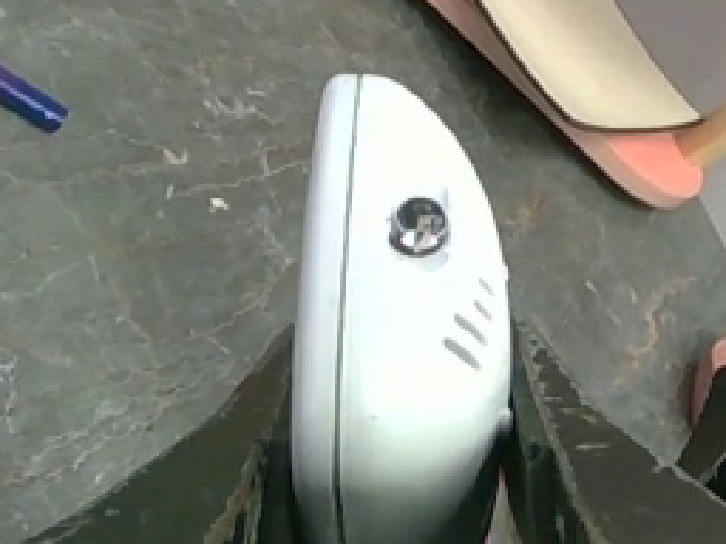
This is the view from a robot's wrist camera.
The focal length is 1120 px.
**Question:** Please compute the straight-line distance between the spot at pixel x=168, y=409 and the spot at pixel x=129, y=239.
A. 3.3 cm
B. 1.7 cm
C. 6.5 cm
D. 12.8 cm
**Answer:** C

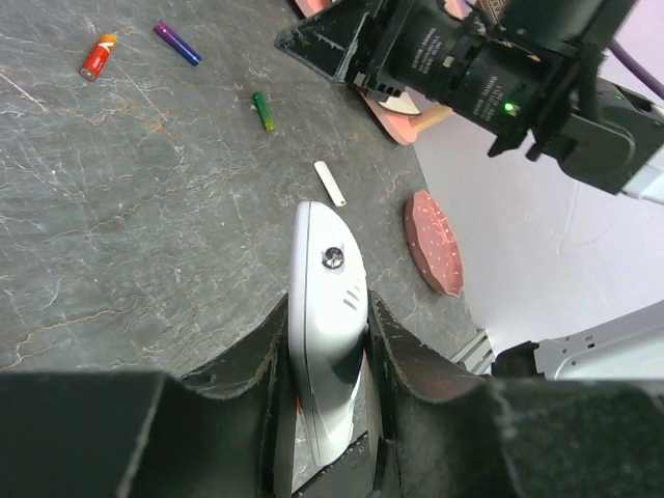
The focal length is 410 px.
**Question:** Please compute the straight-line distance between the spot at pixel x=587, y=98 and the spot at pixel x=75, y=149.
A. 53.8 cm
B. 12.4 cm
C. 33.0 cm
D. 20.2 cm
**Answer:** C

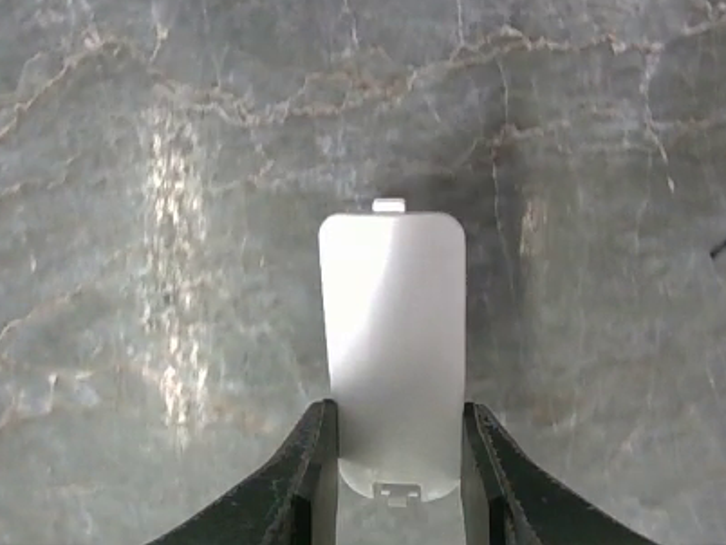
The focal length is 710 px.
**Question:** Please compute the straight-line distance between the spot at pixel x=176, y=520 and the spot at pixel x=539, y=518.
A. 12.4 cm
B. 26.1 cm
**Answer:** A

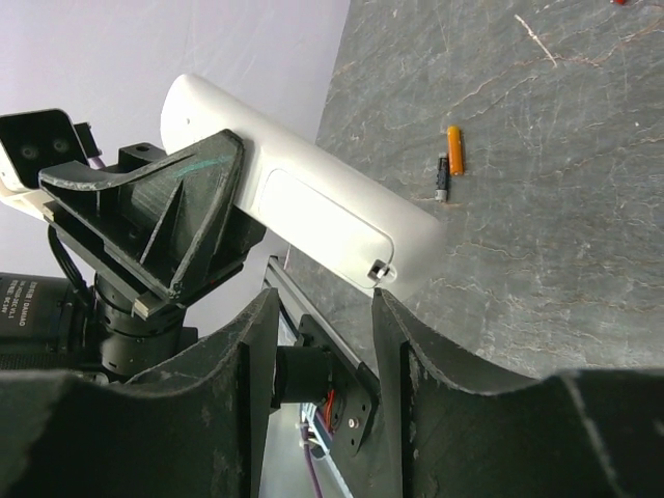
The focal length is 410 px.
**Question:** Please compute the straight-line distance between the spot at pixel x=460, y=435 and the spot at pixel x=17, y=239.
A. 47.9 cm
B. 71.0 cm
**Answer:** B

